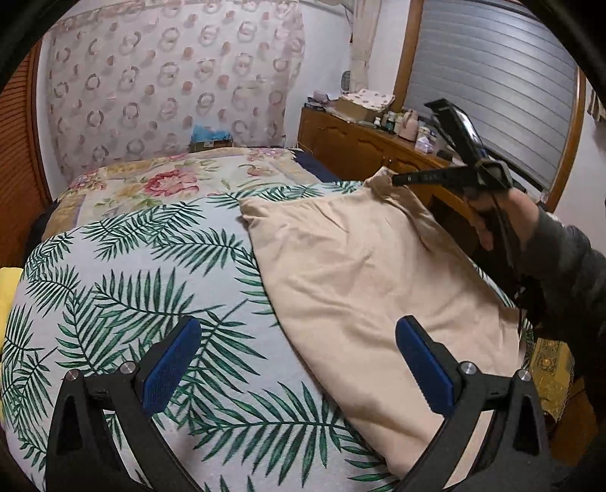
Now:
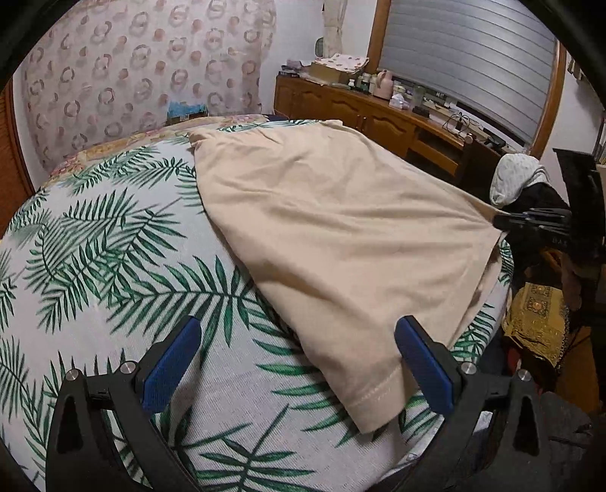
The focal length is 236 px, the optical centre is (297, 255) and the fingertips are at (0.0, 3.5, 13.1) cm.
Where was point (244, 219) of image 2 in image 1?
[329, 345]
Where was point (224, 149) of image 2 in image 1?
[288, 236]
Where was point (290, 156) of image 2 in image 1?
[358, 255]
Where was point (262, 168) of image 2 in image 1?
[332, 271]
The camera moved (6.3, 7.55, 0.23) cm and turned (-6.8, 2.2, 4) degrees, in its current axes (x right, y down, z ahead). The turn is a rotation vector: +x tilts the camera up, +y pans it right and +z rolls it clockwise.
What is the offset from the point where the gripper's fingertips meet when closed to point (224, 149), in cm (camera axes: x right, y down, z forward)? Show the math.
Same point in image 1: (288, 236)
Lens distortion: too large to triangulate
Depth by eye ≈ 25.5 cm
Right of the camera ≈ -8.8 cm
Down from the camera ≈ -12.8 cm
From the fingertips = (right, down, depth) - fingertips = (-8.8, -12.8, 25.5) - (0.0, 3.5, 13.1) = (-8.8, -16.3, 12.4) cm
Would the fingertips close on that exact spot? no
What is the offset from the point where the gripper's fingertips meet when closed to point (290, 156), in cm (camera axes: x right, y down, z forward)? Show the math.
Same point in image 1: (358, 255)
Lens distortion: too large to triangulate
Depth by eye ≈ 25.6 cm
Right of the camera ≈ -0.8 cm
Down from the camera ≈ -11.5 cm
From the fingertips = (right, down, depth) - fingertips = (-0.8, -11.5, 25.6) - (0.0, 3.5, 13.1) = (-0.8, -15.0, 12.5) cm
Would the fingertips close on that exact spot? no
